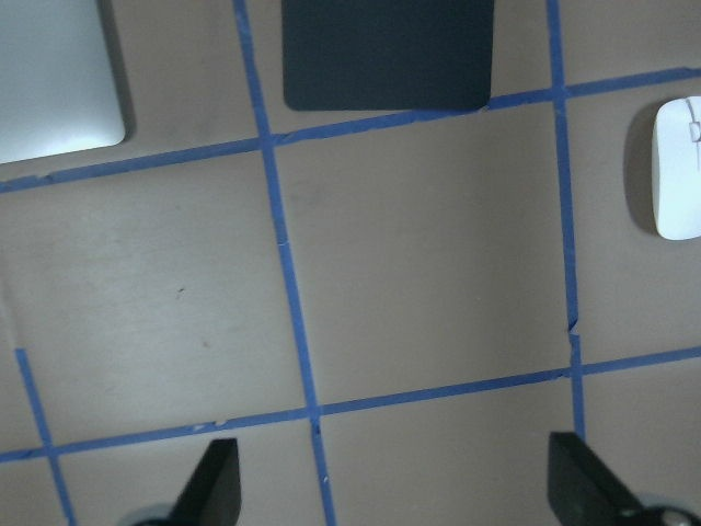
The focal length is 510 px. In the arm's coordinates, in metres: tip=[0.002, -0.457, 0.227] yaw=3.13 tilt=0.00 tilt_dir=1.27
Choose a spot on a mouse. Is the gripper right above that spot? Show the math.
Mouse: pixel (677, 121)
Going straight down, the gripper lands at: (369, 308)
Error right in the picture: about 0.227 m
Error up in the picture: about 0.140 m
Picture right, in the arm's axes = (cos(yaw), sin(yaw)) = (cos(3.13), sin(3.13)) = (-1.000, 0.012)
Picture up, in the arm's axes = (-sin(yaw), cos(yaw)) = (-0.012, -1.000)
Move = error right * picture right + error up * picture up = 0.227 * (-1.000, 0.012) + 0.140 * (-0.012, -1.000) = (-0.229, -0.137) m
New position = tip + move = (0.002, -0.457) + (-0.229, -0.137) = (-0.227, -0.594) m
Length of the move = sqrt((-0.229)^2 + (-0.137)^2) = 0.267 m
Lined up (within 0.02 m)? 0.267 >= 0.02, so no
